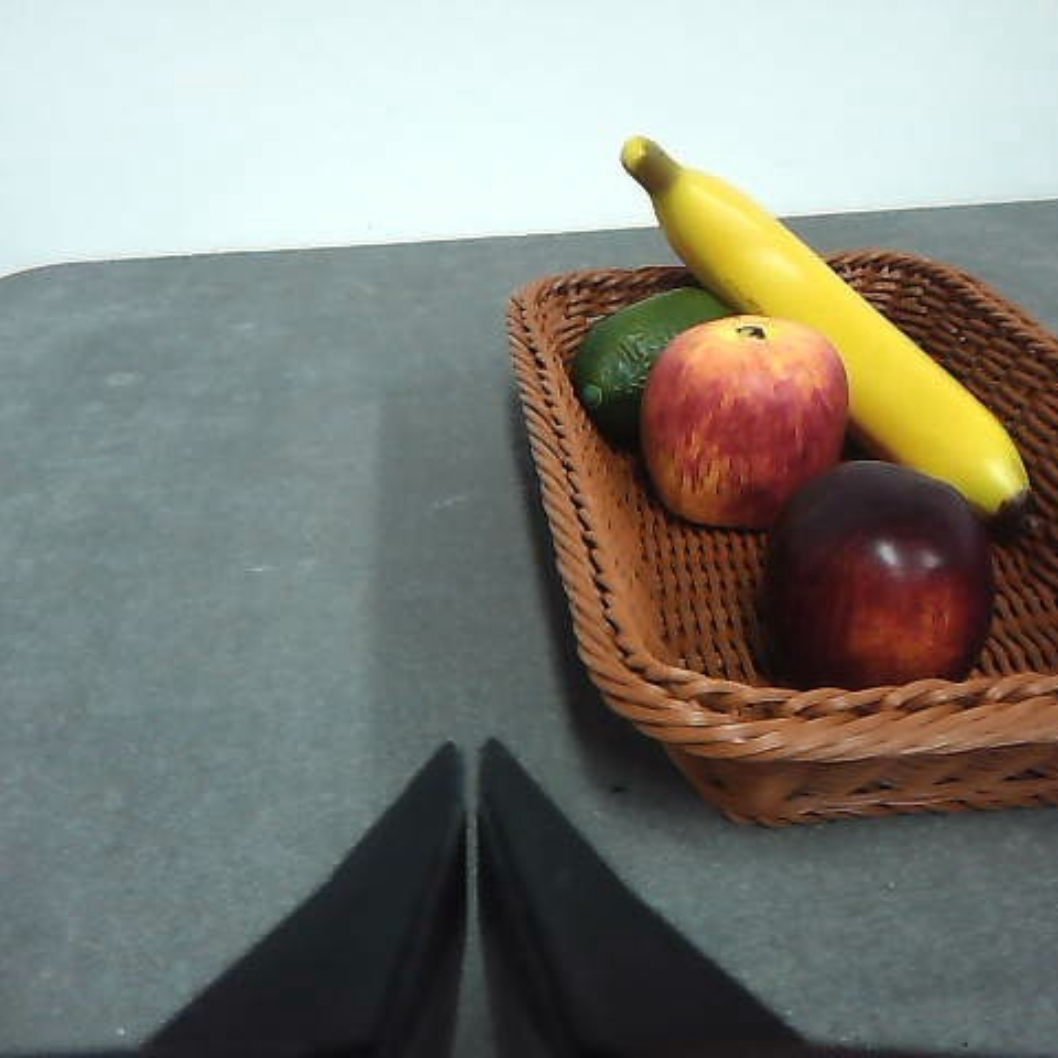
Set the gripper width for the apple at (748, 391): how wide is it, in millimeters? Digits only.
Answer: 67
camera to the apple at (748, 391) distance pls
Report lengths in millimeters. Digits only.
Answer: 321
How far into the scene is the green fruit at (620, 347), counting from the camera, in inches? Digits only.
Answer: 15.4
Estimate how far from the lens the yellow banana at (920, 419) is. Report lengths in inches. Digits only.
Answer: 13.8
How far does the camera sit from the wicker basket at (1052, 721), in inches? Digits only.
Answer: 8.1
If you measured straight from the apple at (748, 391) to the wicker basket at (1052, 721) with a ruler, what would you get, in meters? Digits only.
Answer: 0.146
